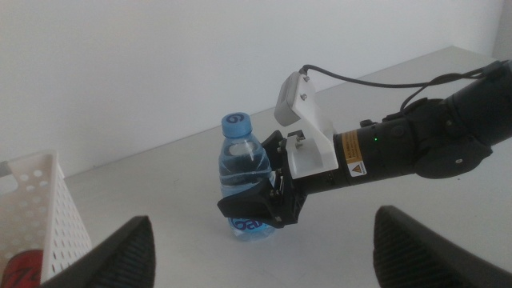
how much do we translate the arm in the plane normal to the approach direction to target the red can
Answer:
Left: 0.247 m / down: 0.192 m.
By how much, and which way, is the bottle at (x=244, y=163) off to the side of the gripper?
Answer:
Left: 0.017 m.
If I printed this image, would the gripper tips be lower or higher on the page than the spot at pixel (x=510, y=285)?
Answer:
Higher.
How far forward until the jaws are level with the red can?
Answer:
0.203 m.
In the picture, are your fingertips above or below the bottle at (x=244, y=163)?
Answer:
Below.
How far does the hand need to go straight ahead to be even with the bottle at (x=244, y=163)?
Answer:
0.262 m.
